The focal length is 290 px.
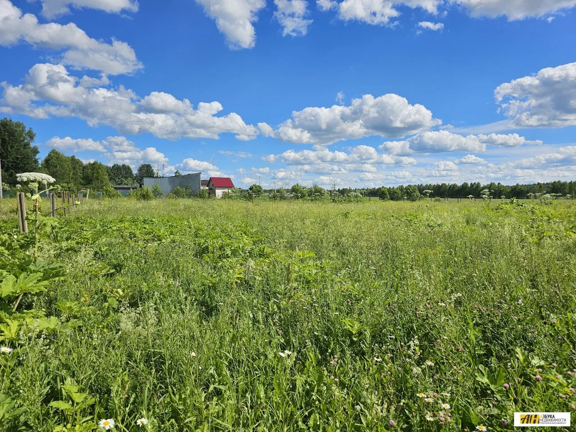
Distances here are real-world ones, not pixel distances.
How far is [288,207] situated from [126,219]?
892 cm

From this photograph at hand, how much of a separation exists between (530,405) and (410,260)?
2902 millimetres

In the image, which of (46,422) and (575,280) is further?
(575,280)

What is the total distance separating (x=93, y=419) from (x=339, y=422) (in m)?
1.62

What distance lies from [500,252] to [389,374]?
155 inches

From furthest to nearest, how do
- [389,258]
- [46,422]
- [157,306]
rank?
[389,258]
[157,306]
[46,422]

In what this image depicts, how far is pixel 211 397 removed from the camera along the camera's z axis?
216 centimetres

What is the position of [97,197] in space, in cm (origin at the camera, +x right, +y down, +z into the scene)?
(-1671, -160, 2561)

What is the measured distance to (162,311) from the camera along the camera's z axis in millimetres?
3012

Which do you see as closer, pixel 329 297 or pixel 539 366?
pixel 539 366

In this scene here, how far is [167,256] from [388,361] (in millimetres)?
4212

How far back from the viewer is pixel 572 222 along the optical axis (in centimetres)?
766

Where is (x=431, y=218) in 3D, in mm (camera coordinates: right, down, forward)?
(5114, 90, 10383)

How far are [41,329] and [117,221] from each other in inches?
260

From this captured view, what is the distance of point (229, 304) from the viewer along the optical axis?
3391 mm

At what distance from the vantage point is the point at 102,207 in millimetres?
15703

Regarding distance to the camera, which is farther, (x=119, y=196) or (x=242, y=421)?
(x=119, y=196)

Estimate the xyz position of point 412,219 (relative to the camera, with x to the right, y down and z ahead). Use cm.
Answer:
(450, 11, 1054)

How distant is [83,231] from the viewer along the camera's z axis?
6754mm

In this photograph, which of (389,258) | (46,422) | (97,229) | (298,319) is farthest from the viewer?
(97,229)

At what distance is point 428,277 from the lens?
3.87 m

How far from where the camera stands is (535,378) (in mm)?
1911

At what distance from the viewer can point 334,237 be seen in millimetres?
7383
